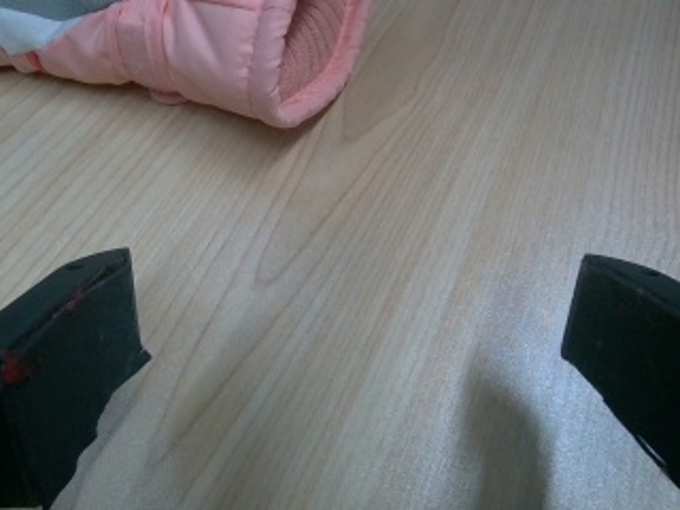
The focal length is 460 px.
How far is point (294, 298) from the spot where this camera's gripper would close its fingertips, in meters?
0.017

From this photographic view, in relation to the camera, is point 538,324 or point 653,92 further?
point 653,92

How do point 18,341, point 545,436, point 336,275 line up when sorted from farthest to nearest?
1. point 336,275
2. point 545,436
3. point 18,341

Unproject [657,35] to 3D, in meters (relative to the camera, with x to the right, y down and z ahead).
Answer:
(0.121, -0.084, 0.184)

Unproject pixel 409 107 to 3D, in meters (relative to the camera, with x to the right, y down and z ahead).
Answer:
(0.024, -0.051, 0.162)

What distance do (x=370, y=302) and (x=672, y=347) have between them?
0.066m

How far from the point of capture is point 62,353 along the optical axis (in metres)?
0.066

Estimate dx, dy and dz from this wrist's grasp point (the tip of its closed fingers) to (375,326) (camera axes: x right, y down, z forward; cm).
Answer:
(0.7, 1.1, 0.6)

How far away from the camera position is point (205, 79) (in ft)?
0.441

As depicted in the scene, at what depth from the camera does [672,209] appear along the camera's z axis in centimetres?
14.0

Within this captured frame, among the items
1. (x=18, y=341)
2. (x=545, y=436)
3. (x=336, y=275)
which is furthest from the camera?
(x=336, y=275)

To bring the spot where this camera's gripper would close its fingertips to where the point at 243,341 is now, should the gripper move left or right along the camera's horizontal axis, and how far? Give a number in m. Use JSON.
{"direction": "left", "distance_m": 0.026}

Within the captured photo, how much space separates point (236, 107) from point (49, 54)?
77 mm

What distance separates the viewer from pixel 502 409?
109mm

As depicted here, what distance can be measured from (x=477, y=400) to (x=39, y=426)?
0.293 ft

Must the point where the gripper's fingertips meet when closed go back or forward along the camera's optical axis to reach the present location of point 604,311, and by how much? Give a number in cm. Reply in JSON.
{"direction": "back", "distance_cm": 3.0}

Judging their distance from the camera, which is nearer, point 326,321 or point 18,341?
point 18,341

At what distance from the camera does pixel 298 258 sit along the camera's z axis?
129 millimetres

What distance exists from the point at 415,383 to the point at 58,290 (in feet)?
0.260

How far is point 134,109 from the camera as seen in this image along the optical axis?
16.1 centimetres

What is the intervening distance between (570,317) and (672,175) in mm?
87

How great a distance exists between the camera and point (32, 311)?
6.5 cm

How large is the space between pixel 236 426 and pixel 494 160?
0.110m

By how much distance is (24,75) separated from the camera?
0.560 ft

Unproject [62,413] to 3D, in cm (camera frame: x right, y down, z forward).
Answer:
(-4.2, 2.4, 6.7)

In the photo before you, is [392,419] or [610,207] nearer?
[392,419]

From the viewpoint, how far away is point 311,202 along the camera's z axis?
0.458 ft
